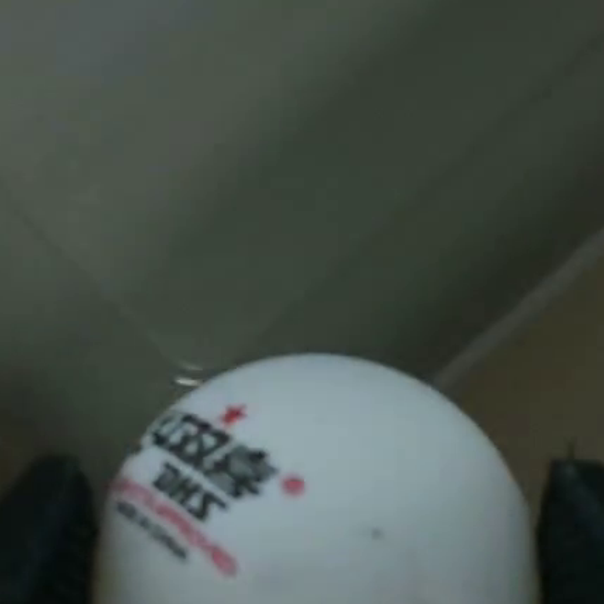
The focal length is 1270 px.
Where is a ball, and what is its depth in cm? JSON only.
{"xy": [316, 569], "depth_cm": 9.5}
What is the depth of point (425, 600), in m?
0.096
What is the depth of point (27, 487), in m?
0.109
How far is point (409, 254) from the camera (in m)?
0.251
